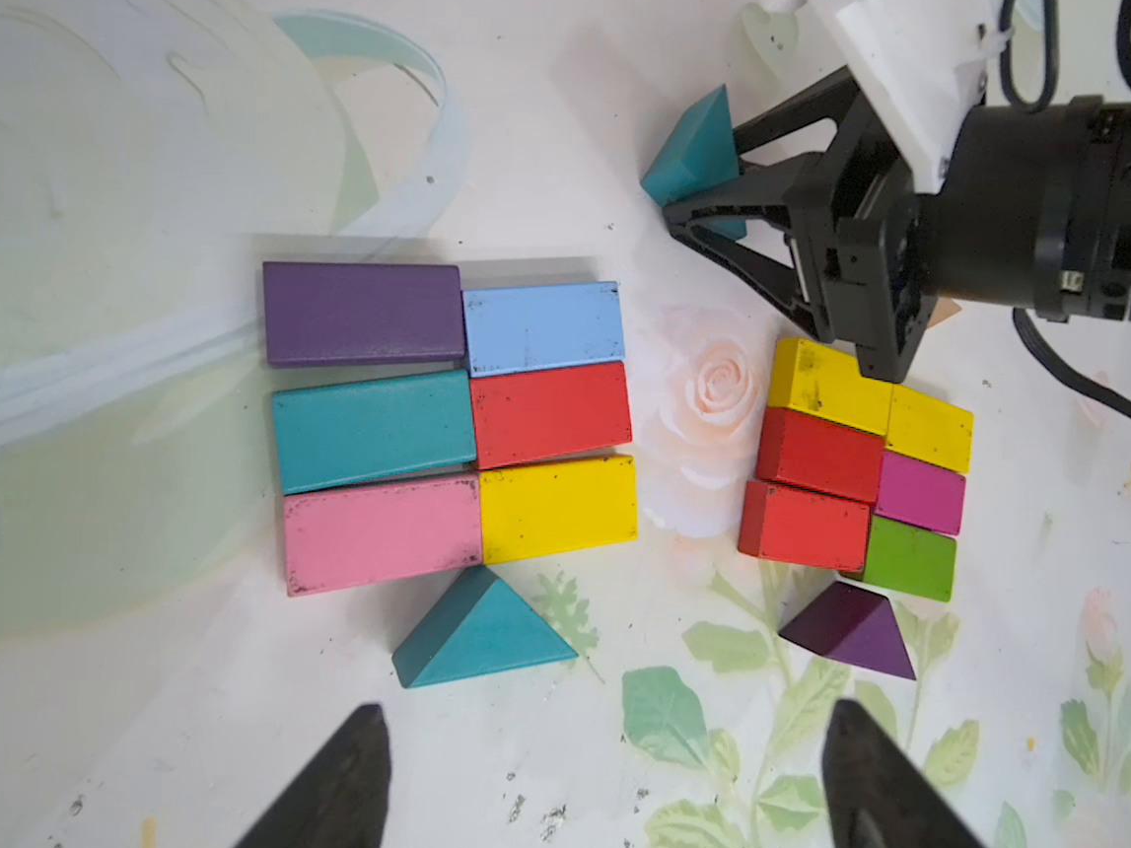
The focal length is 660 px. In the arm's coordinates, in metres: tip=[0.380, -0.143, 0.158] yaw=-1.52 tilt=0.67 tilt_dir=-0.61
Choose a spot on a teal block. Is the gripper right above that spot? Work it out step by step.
Teal block: at (480, 632)
Going straight down, the gripper lands at: (435, 552)
Offset right in the image ≈ 0.011 m
Offset up in the image ≈ -0.022 m
Image right, in the arm's axes = (cos(yaw), sin(yaw)) = (cos(-1.52), sin(-1.52)) = (0.051, -0.999)
Image up, in the arm's axes = (-sin(yaw), cos(yaw)) = (0.999, 0.051)
Move = offset right · image right + offset up · image up = 0.011 · (0.051, -0.999) + (-0.022) · (0.999, 0.051) = (-0.021, -0.012) m
New position = tip + move = (0.380, -0.143) + (-0.021, -0.012) = (0.359, -0.155) m
Length of the move = √((-0.021)² + (-0.012)²) = 0.024 m
Lined up (within 0.02 m)? 0.024 ≥ 0.02, so no
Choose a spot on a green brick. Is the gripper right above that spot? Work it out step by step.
Green brick: at (907, 554)
Going straight down, the gripper lands at: (435, 552)
Offset right in the image ≈ 0.220 m
Offset up in the image ≈ -0.023 m
Image right, in the arm's axes = (cos(yaw), sin(yaw)) = (cos(-1.52), sin(-1.52)) = (0.051, -0.999)
Image up, in the arm's axes = (-sin(yaw), cos(yaw)) = (0.999, 0.051)
Move = offset right · image right + offset up · image up = 0.220 · (0.051, -0.999) + (-0.023) · (0.999, 0.051) = (-0.012, -0.221) m
New position = tip + move = (0.380, -0.143) + (-0.012, -0.221) = (0.368, -0.364) m
Length of the move = √((-0.012)² + (-0.221)²) = 0.221 m
Lined up (within 0.02 m)? 0.221 ≥ 0.02, so no
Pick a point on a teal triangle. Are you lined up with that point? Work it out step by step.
Teal triangle: at (697, 160)
Going straight down, the gripper lands at: (435, 552)
Offset right in the image ≈ 0.101 m
Offset up in the image ≈ 0.136 m
Image right, in the arm's axes = (cos(yaw), sin(yaw)) = (cos(-1.52), sin(-1.52)) = (0.051, -0.999)
Image up, in the arm's axes = (-sin(yaw), cos(yaw)) = (0.999, 0.051)
Move = offset right · image right + offset up · image up = 0.101 · (0.051, -0.999) + 0.136 · (0.999, 0.051) = (0.141, -0.094) m
New position = tip + move = (0.380, -0.143) + (0.141, -0.094) = (0.521, -0.237) m
Length of the move = √(0.141² + (-0.094)²) = 0.169 m
Lined up (within 0.02 m)? 0.169 ≥ 0.02, so no
